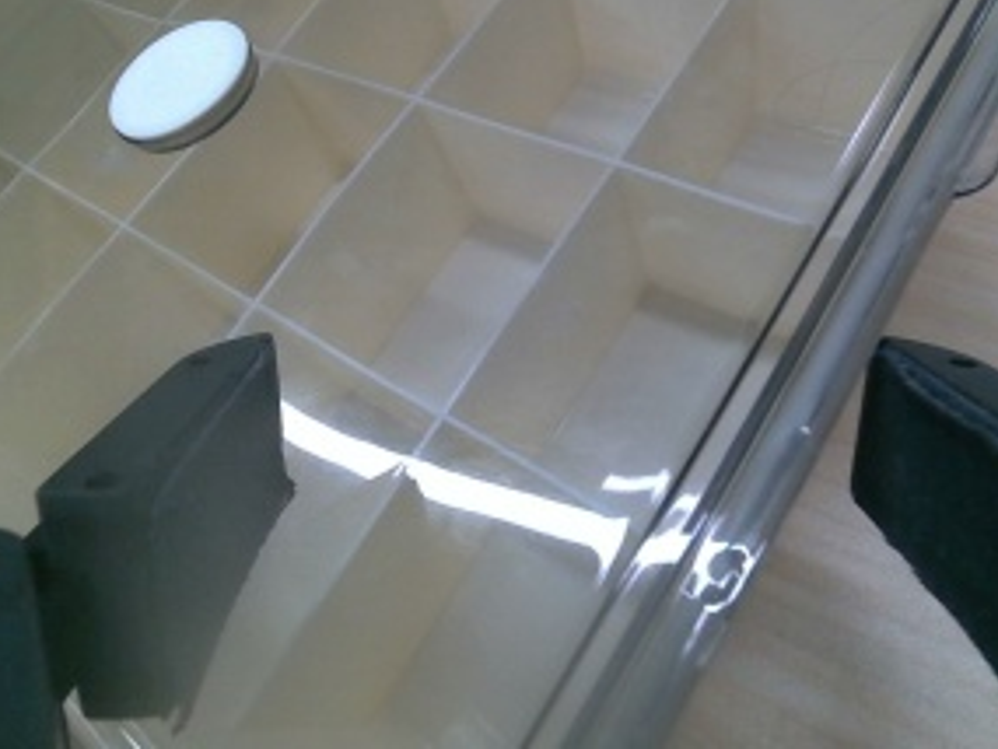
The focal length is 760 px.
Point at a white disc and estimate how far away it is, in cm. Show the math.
Pixel: (180, 78)
Edge pixels: (127, 141), (239, 30)
Span in pixels = √((239 − 127)² + (141 − 30)²) = 158 px
Actual span ≈ 3.4 cm
Depth = focal length × actual span ÷ span in pixels = 760 × 3.4 ÷ 158 = 16.4 cm
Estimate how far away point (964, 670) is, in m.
0.14
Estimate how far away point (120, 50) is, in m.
0.28
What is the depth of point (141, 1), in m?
0.28
